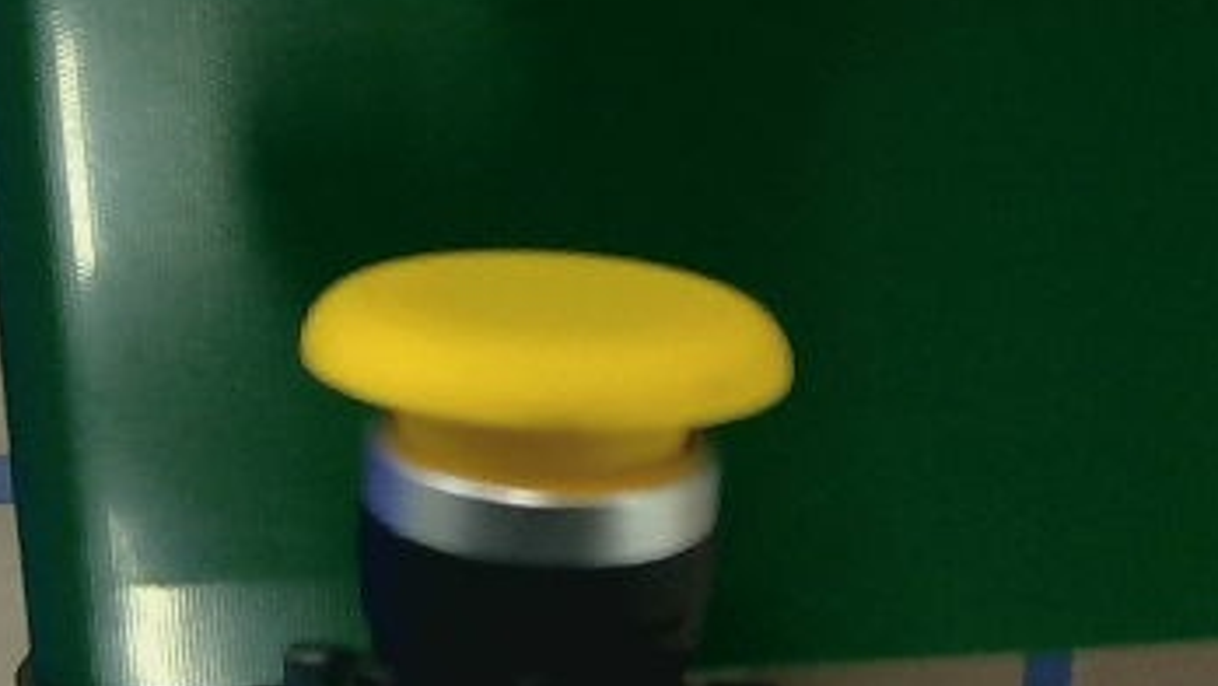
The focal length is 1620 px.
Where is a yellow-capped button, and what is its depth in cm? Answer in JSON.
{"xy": [544, 369], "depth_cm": 14.2}
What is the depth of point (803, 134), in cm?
23.5
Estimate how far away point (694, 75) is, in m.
0.232
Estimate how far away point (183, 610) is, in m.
0.245
